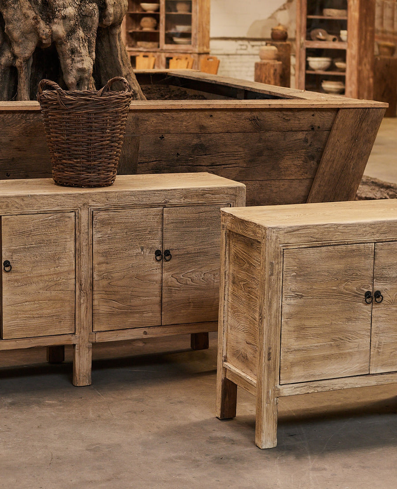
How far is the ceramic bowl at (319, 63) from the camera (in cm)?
886.7
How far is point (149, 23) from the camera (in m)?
10.875
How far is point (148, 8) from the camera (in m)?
10.805
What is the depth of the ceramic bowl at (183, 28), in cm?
1088.3
